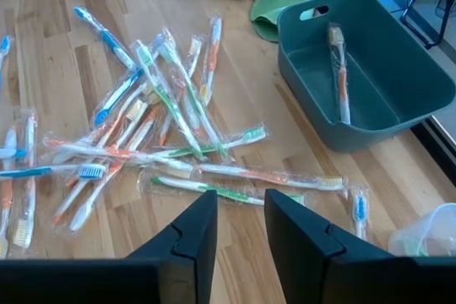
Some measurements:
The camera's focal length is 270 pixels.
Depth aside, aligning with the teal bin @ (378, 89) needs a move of 21.4 cm right and 0.4 cm up.
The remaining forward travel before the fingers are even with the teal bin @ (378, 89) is 29.3 cm.
